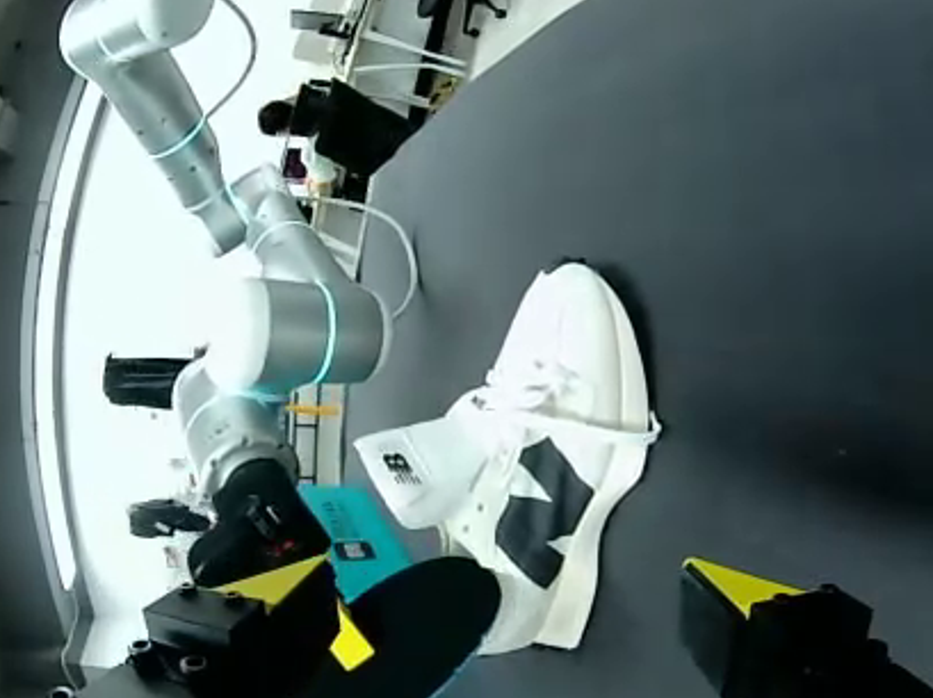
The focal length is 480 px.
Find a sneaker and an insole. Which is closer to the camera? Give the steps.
Sneaker: pixel (555, 432), depth ≈ 28.4 cm
Insole: pixel (395, 639), depth ≈ 25.6 cm
Comparison: 25.6 < 28.4
Closer to the camera: insole
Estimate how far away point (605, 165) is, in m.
0.344
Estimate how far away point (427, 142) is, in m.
0.721
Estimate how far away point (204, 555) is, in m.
0.278
